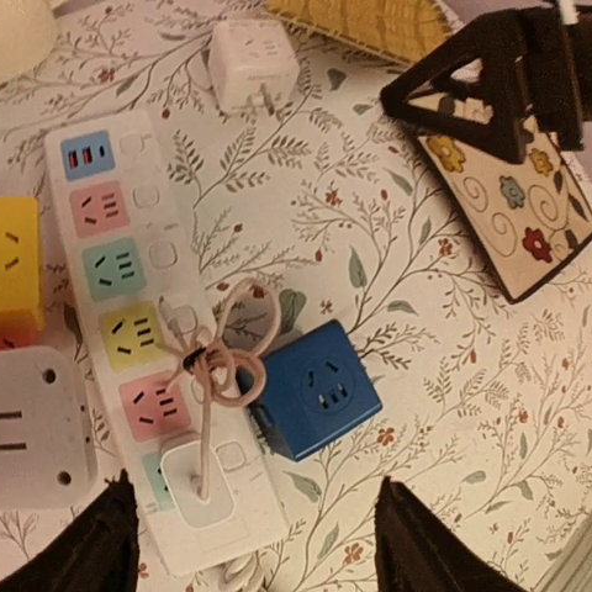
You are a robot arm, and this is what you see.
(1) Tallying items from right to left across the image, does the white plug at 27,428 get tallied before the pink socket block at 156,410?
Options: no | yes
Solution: no
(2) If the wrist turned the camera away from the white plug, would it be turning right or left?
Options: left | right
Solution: right
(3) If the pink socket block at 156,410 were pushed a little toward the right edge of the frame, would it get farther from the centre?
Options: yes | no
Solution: no
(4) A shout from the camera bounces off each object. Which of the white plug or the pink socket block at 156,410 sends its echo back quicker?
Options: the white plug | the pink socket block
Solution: the white plug
